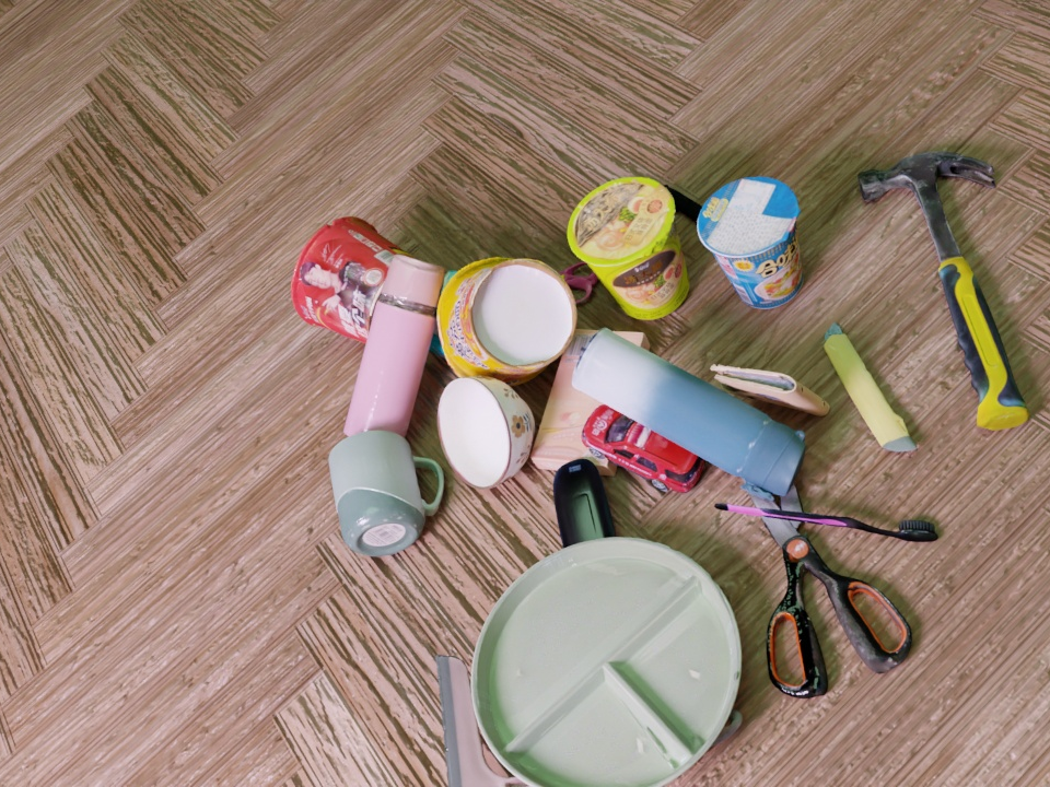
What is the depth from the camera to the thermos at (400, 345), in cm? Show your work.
Edges: (419, 260), (376, 430)
True size across the view ≈ 18.7 cm
Size in the image = √((419 - 376)² + (430 - 260)²) = 175 px
Focal length ≈ 1000 px
Distance from the camera = focal length × true size / size in the image = 1000 × 18.7 / 175 = 106.9 cm
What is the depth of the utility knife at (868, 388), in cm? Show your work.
Edges: (826, 333), (905, 452)
True size across the view ≈ 13.4 cm
Size in the image = √((905 - 826)² + (452 - 333)²) = 143 px
Distance from the camera = focal length × true size / size in the image = 1000 × 13.4 / 143 = 93.7 cm
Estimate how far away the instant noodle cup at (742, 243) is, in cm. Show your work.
Edges: (754, 176), (754, 308)
True size across the view ≈ 13.1 cm
Size in the image = 308 - 176 = 132 px
Distance from the camera = focal length × true size / size in the image = 1000 × 13.1 / 132 = 99.2 cm
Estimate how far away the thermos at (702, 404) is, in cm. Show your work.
Edges: (583, 353), (797, 471)
True size across the view ≈ 22.0 cm
Size in the image = √((797 - 583)² + (471 - 353)²) = 244 px
Distance from the camera = focal length × true size / size in the image = 1000 × 22.0 / 244 = 90.2 cm
